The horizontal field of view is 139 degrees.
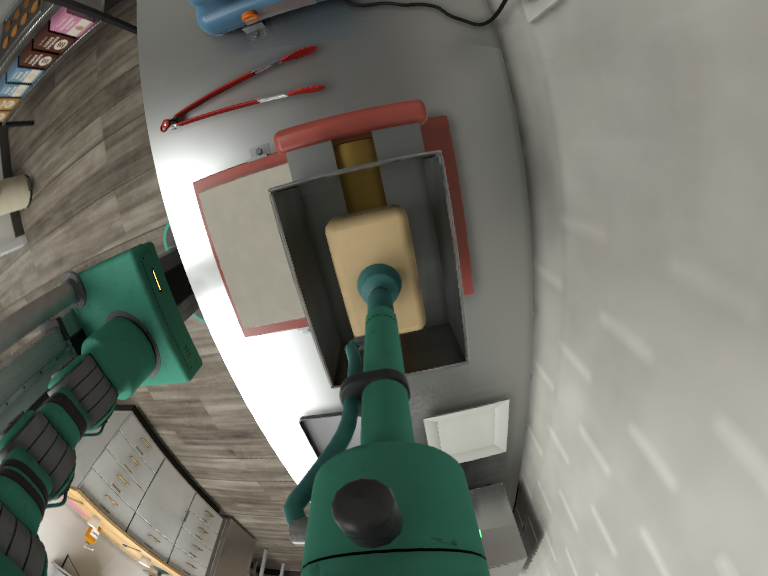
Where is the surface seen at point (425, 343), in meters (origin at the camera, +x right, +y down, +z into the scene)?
(0.039, 0.052, 0.294)

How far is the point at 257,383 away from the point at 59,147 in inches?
83.50

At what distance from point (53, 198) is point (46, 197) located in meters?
0.102

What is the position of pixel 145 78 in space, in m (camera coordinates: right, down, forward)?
(-0.417, -0.366, 0.356)

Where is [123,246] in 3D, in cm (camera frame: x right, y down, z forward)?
(-145.9, -23.2, 134.9)

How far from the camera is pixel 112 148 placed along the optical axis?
3.756ft

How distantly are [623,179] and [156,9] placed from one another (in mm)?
757

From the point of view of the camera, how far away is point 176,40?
33.7cm

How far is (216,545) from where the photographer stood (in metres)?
1.972

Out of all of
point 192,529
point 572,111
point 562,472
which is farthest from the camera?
point 192,529

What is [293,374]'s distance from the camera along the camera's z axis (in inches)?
22.53

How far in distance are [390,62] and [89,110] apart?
1.930 m

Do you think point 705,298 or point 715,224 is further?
point 705,298

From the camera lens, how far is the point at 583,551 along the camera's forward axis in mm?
341

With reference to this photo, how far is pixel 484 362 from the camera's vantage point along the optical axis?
57.3 cm

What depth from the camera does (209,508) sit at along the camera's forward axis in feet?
6.840

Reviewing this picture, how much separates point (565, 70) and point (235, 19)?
17.30 inches

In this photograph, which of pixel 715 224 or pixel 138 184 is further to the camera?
pixel 138 184

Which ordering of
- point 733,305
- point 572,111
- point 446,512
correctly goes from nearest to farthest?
point 446,512 → point 733,305 → point 572,111

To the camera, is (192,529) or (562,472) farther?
(192,529)

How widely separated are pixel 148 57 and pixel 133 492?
8.142ft

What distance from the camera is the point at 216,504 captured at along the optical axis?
2.258 m

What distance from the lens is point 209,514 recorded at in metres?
2.047
